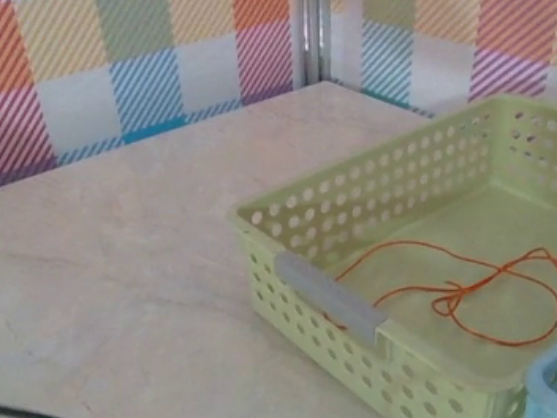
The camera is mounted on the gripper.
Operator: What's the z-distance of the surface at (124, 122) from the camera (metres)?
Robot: The surface at (124, 122) sits about 0.760 metres away.
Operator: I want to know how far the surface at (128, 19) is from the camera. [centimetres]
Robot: It's roughly 71.6 centimetres from the lens.
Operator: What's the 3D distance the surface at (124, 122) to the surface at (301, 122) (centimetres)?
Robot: It's about 21.7 centimetres.
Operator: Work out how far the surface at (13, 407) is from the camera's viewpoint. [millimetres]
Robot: The depth is 369 millimetres.
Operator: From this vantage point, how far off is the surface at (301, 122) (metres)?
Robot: I'd estimate 0.724 metres.
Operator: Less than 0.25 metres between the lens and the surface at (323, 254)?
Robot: Nope.
